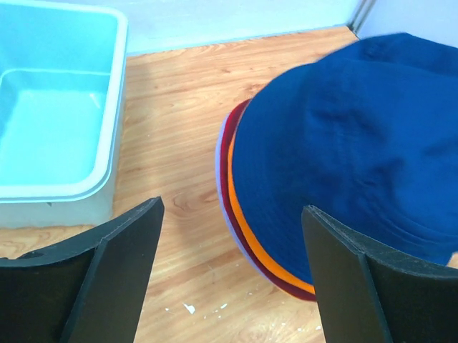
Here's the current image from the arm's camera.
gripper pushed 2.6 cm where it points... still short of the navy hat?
yes
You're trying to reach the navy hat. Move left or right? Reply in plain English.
I'd say right.
